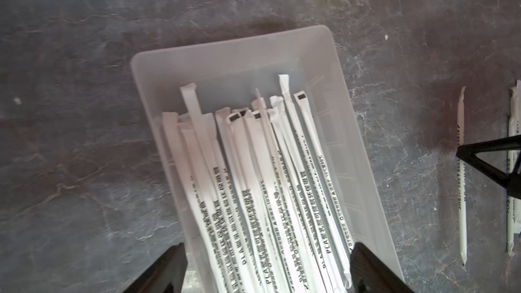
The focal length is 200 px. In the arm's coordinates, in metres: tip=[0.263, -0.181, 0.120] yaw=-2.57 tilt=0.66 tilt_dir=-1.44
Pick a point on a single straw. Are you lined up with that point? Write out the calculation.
Single straw: pixel (461, 187)
Spot straight below the gripper: (233, 210)
Error right in the picture ≈ 0.363 m
Error up in the picture ≈ 0.008 m
Picture right, in the arm's axes = (cos(yaw), sin(yaw)) = (cos(-2.57), sin(-2.57)) = (-0.841, -0.541)
Picture up, in the arm's axes = (-sin(yaw), cos(yaw)) = (0.541, -0.841)
Move = error right · picture right + error up · picture up = 0.363 · (-0.841, -0.541) + 0.008 · (0.541, -0.841) = (-0.301, -0.203) m
New position = tip + move = (0.263, -0.181) + (-0.301, -0.203) = (-0.038, -0.384) m
Length of the move = √((-0.301)² + (-0.203)²) = 0.363 m
Lined up (within 0.02 m)? 0.363 ≥ 0.02, so no
